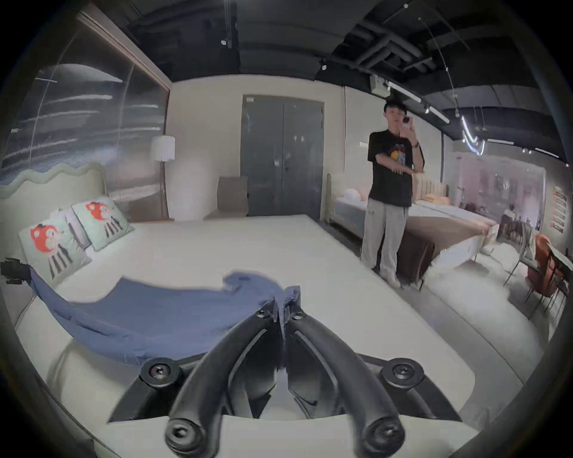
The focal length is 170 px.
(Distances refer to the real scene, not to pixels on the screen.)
A straight line from the point at (151, 212) to the point at (277, 176) would be two hundred eleven centimetres long.
The distance from the camera to the point at (271, 159) is two hundred sixty-nine centimetres.
The camera sees the point at (151, 212) at a depth of one hundred ninety-six centimetres.
The camera sees the point at (363, 93) at a depth of two hundred fifty-one centimetres.
The point at (363, 93) lies at a distance from the point at (257, 104) of about two hundred nineteen centimetres.
